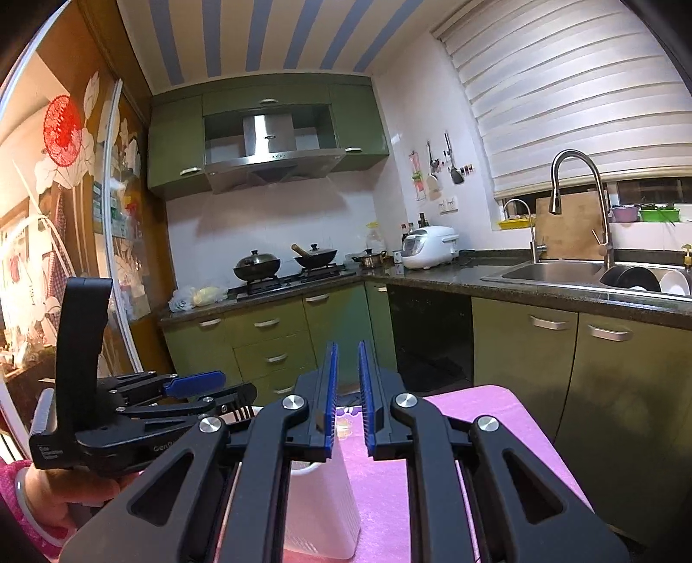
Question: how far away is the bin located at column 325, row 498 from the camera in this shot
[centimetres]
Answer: About 12.3cm.

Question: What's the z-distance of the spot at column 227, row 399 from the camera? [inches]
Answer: About 6.5in.

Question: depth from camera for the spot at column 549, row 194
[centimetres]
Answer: About 94.1cm.

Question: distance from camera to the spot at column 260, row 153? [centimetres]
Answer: About 160.8cm.

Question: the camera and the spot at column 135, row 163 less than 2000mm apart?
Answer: Yep.

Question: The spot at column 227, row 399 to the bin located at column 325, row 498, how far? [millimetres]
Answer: About 95mm.

